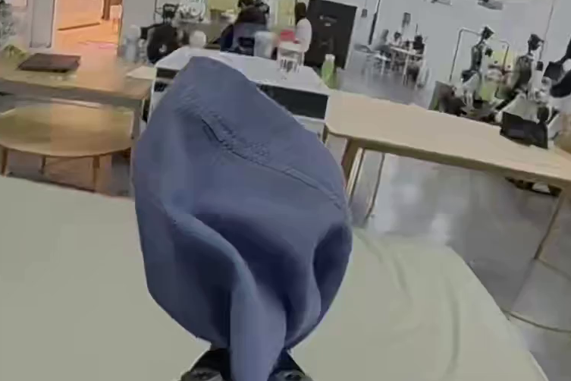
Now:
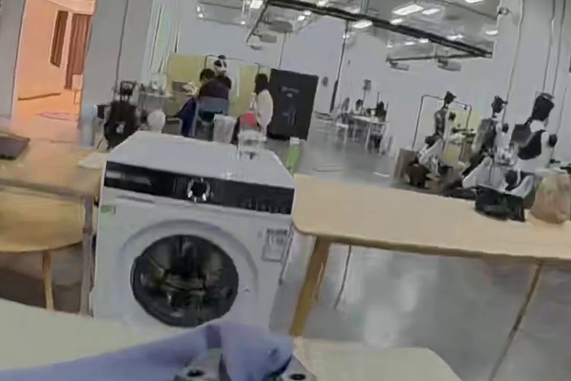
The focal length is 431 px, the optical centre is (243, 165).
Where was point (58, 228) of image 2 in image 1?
[107, 137]
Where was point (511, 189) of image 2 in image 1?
[541, 123]
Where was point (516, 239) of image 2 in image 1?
[537, 161]
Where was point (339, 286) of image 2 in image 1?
[369, 205]
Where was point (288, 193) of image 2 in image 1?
[322, 99]
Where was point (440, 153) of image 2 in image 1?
[476, 88]
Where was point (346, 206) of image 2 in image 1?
[379, 117]
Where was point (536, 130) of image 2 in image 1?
[569, 69]
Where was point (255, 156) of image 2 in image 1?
[293, 68]
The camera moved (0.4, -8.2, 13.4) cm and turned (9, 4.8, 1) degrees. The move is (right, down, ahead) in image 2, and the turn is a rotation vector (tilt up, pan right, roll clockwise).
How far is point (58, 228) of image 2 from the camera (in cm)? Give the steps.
In image 1: (107, 137)
Lens distortion: too large to triangulate
Estimated depth ≈ 164.3 cm
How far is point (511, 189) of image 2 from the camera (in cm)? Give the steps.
In image 1: (541, 123)
Lens distortion: too large to triangulate
Estimated depth ≈ 361.5 cm
